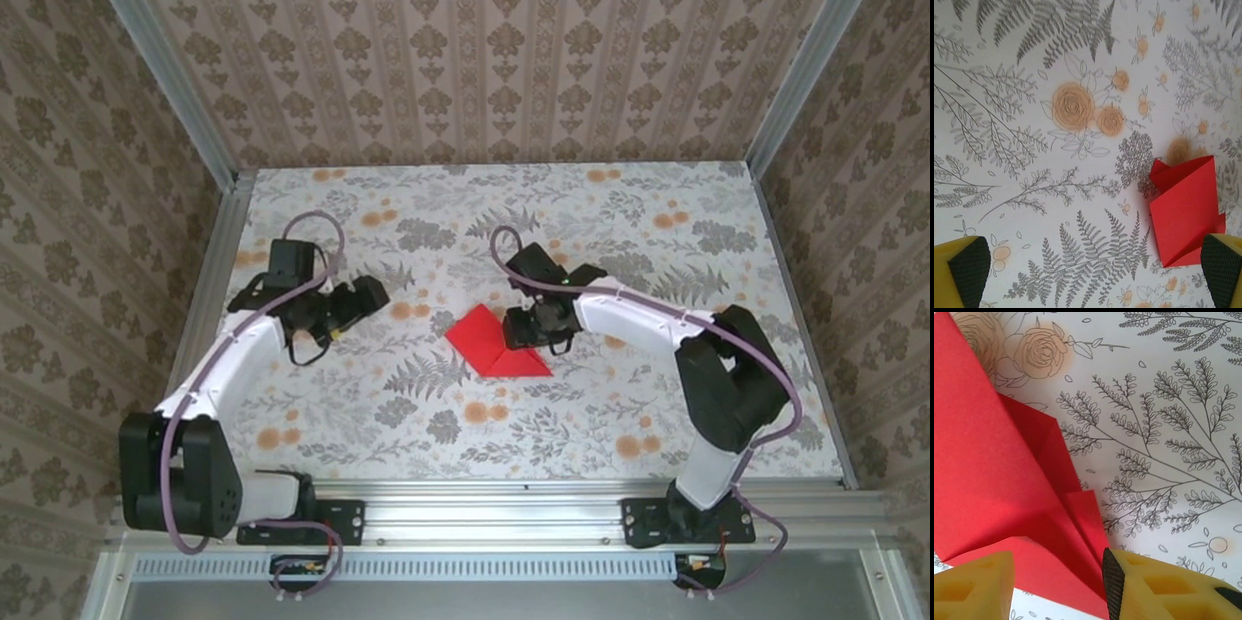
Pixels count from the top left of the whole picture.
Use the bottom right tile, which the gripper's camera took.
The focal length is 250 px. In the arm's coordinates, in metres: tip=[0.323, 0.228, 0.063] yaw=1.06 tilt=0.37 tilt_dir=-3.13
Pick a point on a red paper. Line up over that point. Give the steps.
Red paper: pixel (946, 460)
Where the gripper would land: (1071, 530)
Gap right in the picture ≈ -0.062 m
Gap up in the picture ≈ 0.035 m
Picture right, in the arm's axes = (cos(yaw), sin(yaw)) = (cos(1.06), sin(1.06)) = (0.489, 0.872)
Picture up, in the arm's axes = (-sin(yaw), cos(yaw)) = (-0.872, 0.489)
Move = gap right × picture right + gap up × picture up = -0.062 × (0.489, 0.872) + 0.035 × (-0.872, 0.489) = (-0.061, -0.037) m
Goal = tip + move = (0.323, 0.228) + (-0.061, -0.037) = (0.262, 0.191) m
Distance to move = √((-0.061)² + (-0.037)²) = 0.071 m
Lined up before the move (within 0.02 m)? 0.071 ≥ 0.02, so no
